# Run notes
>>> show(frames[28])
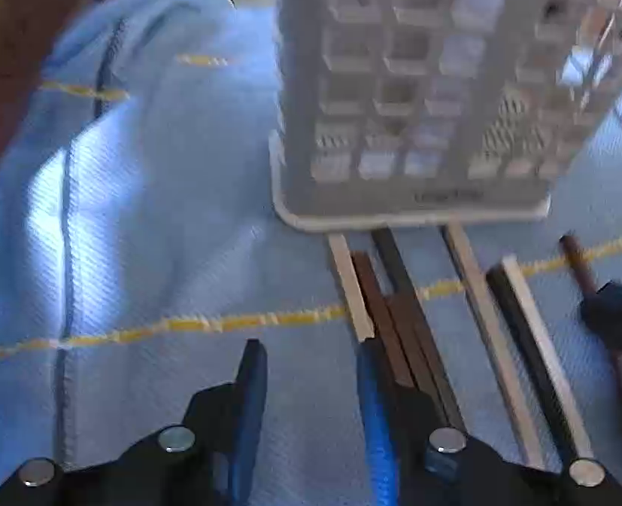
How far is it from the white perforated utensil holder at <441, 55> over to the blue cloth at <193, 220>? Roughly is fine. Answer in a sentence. My estimate is 115 mm.
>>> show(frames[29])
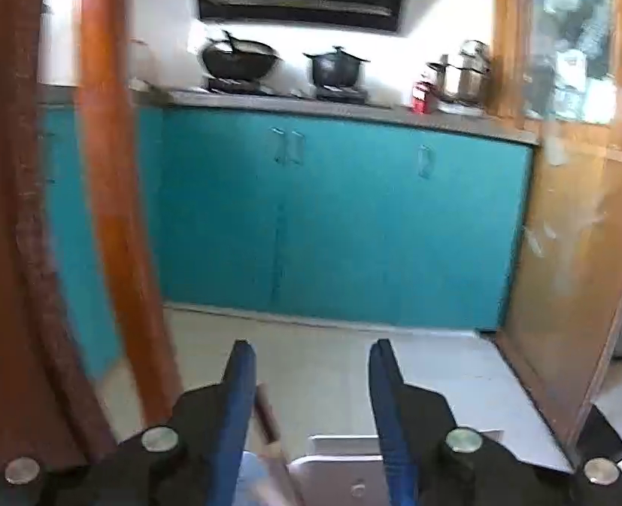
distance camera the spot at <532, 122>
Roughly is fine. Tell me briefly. Roughly 1500 mm.
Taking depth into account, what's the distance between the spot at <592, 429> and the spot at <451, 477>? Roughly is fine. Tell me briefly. roughly 1410 mm
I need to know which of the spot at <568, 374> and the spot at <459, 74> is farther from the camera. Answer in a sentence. The spot at <459, 74> is farther.
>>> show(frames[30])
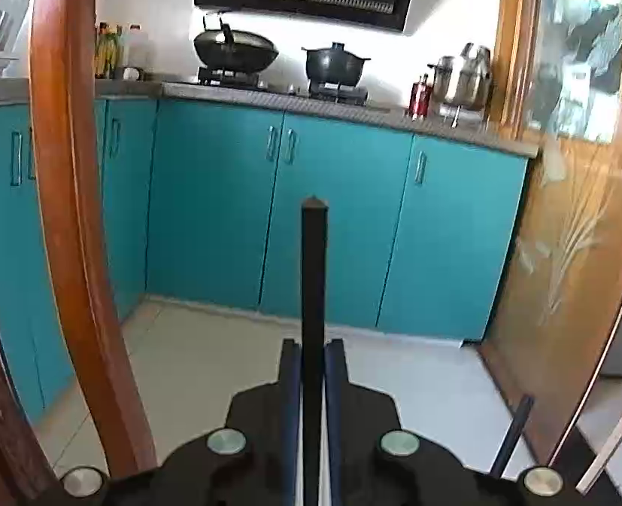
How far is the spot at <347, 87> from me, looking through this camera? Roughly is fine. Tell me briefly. Close to 1594 mm.
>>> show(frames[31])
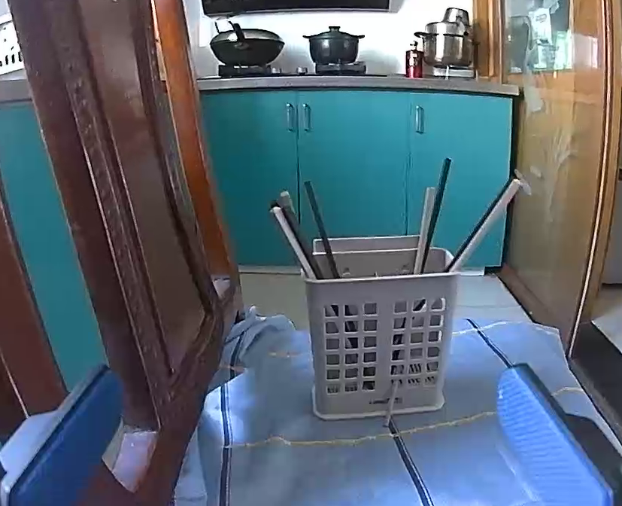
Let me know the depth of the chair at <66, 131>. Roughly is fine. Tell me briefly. Depth: 242 mm.
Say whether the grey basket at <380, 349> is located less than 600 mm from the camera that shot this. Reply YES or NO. YES
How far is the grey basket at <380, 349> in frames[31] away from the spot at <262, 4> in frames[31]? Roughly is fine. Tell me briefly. Around 1936 mm, point to point.
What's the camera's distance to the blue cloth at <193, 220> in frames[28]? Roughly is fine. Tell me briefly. 184 mm from the camera.
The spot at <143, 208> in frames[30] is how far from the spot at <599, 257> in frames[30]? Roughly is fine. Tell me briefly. About 1374 mm.
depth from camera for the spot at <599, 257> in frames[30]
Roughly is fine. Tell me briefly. 1016 mm from the camera.
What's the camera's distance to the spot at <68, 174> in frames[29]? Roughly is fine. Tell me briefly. About 879 mm from the camera.
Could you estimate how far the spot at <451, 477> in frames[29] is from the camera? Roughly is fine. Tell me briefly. Around 71 mm.
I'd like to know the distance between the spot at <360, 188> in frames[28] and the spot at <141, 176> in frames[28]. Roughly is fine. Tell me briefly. ~96 mm
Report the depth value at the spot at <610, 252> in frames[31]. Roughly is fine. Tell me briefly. 1584 mm, roughly.
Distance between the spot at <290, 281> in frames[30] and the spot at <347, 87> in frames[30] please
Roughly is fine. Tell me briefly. approx 722 mm
